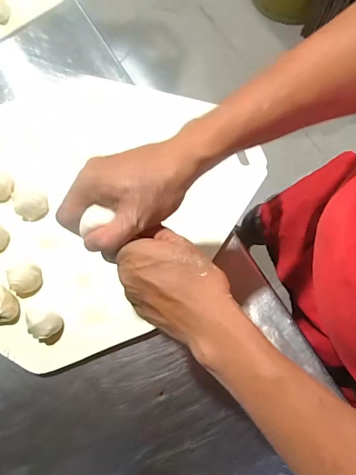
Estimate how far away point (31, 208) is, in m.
0.54
